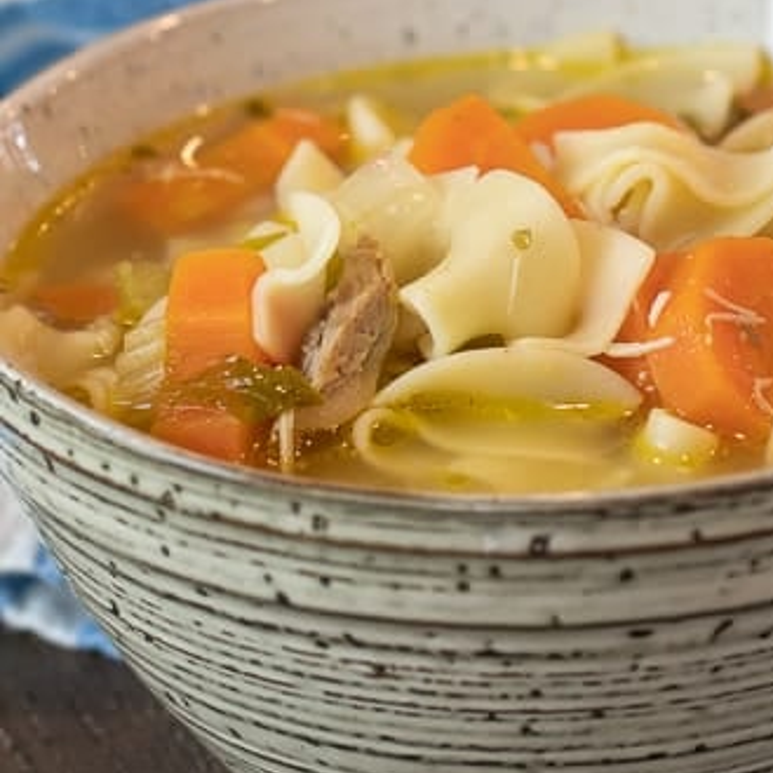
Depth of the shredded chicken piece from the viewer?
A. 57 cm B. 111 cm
A
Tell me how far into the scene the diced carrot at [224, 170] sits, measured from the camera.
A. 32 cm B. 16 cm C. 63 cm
C
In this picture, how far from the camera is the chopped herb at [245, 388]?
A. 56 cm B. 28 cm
A
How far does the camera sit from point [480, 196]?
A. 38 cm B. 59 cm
B
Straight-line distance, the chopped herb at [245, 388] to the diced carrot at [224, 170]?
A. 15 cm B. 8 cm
B
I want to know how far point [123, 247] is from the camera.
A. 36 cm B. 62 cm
B
